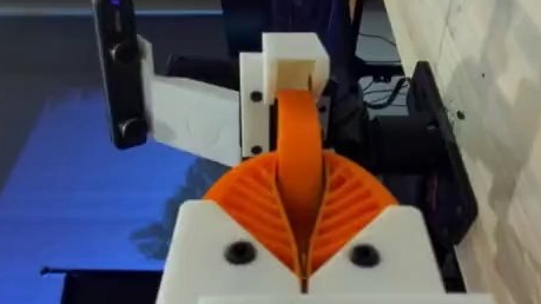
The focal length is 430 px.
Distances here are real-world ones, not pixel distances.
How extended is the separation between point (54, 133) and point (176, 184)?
81.8cm

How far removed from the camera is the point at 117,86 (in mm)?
341

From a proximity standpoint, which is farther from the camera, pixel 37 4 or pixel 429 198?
pixel 37 4

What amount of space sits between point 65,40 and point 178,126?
3.078 metres

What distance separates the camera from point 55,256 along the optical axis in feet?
7.423

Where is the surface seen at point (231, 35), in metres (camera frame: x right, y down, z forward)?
(-0.171, -0.514, 1.898)

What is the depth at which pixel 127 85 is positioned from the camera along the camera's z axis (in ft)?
1.127

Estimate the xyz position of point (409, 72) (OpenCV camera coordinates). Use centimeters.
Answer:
(17.8, -10.2, 54.2)

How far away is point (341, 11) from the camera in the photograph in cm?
91.2

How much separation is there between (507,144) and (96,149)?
100.97 inches

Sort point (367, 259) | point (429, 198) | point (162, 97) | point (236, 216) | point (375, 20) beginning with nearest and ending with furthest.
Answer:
point (367, 259) < point (236, 216) < point (162, 97) < point (429, 198) < point (375, 20)

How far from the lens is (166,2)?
10.012 ft

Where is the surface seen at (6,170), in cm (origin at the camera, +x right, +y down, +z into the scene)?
(-148.0, 10.1, 250.4)

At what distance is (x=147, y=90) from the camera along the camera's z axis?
0.348 meters

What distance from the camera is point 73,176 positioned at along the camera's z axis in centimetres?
248.8

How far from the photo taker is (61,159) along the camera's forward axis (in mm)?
2539

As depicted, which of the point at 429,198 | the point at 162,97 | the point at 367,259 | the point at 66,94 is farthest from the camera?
the point at 66,94

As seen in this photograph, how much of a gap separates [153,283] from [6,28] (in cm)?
250.8

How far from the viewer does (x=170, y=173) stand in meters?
2.508

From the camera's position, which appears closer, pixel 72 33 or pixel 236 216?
pixel 236 216

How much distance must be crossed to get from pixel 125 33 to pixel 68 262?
7.285 feet

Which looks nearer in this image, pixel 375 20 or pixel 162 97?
pixel 162 97

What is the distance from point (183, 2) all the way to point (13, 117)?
1.312 metres
